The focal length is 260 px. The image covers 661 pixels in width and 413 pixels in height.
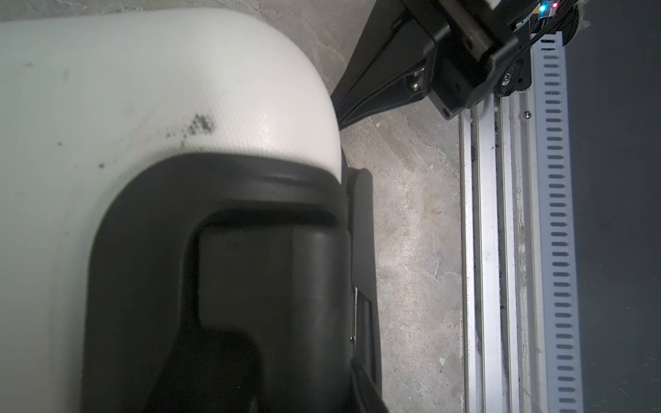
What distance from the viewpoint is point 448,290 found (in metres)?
0.317

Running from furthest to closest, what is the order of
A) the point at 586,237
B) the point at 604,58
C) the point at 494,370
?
the point at 604,58, the point at 586,237, the point at 494,370

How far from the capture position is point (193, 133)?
0.059m

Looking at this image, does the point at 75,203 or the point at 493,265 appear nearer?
the point at 75,203

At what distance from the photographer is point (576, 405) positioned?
12.26 inches

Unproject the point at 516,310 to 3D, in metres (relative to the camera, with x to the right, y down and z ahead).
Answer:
(0.217, 0.116, 0.320)

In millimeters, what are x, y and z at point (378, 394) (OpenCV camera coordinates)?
(13, 47, 69)

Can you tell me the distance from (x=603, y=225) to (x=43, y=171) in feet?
1.607

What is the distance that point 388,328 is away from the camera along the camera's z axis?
30.5cm

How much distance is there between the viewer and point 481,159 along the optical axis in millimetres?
340

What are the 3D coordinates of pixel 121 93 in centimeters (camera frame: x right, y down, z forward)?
(-5.4, -2.7, 6.2)

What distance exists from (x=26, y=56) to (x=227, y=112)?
62 millimetres

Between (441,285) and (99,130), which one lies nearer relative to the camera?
(99,130)

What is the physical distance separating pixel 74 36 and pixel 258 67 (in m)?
0.056

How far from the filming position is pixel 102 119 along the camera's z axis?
61 millimetres

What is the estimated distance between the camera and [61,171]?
0.188ft

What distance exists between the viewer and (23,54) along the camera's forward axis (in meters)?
0.065

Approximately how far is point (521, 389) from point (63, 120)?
43.6 centimetres

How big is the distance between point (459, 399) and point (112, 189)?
0.380 meters

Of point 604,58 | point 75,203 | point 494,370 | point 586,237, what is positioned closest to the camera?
point 75,203

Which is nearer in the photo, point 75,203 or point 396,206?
point 75,203

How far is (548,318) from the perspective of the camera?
0.321 m

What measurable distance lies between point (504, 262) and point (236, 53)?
36.5cm
